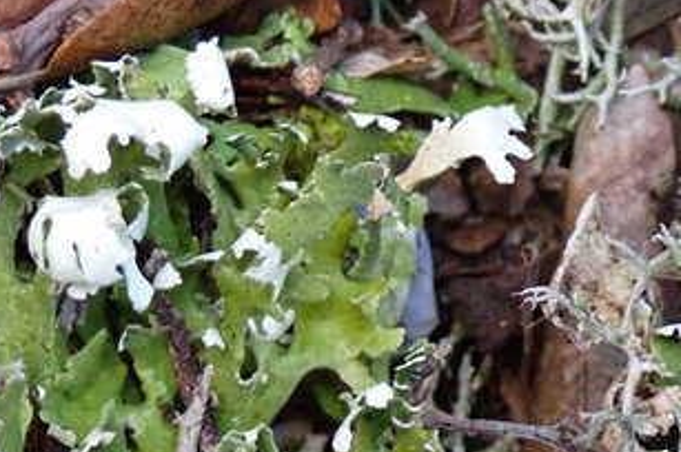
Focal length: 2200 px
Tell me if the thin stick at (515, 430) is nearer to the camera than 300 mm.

Yes.

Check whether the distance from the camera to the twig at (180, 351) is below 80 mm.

No.

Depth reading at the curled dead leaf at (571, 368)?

The depth of the curled dead leaf at (571, 368) is 194 mm.

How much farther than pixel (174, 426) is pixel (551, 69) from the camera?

The additional distance from the camera to pixel (551, 69), beyond pixel (174, 426), is 29 mm.

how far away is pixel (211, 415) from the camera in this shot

Measured from the camera, pixel (211, 415) is 178 mm away.

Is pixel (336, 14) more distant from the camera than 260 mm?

No.

